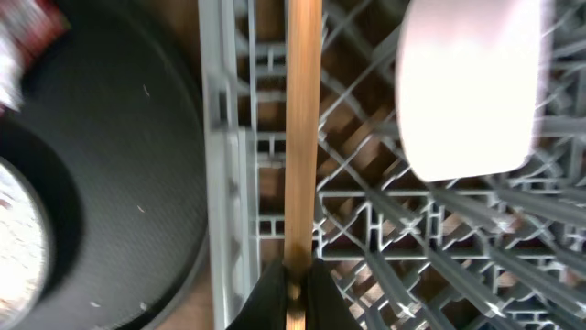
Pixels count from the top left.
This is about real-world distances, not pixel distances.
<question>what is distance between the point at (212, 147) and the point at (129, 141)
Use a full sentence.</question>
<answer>The 3D distance between the point at (212, 147) and the point at (129, 141) comes to 14.1 centimetres.</answer>
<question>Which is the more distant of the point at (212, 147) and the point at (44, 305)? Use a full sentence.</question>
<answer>In this photo, of the point at (212, 147) and the point at (44, 305), the more distant one is the point at (44, 305).</answer>
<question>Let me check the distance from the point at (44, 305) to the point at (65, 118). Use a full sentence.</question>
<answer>Measured in 3D, the distance from the point at (44, 305) to the point at (65, 118) is 17.7 centimetres.</answer>
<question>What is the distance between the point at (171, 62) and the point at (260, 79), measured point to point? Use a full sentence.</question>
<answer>The actual distance between the point at (171, 62) and the point at (260, 79) is close to 7.7 centimetres.</answer>
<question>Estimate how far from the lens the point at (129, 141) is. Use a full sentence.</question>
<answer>The camera sees the point at (129, 141) at a depth of 26.0 centimetres.</answer>
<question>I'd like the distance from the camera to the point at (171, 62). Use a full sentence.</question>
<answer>Seen from the camera, the point at (171, 62) lies at a depth of 24.7 centimetres.</answer>
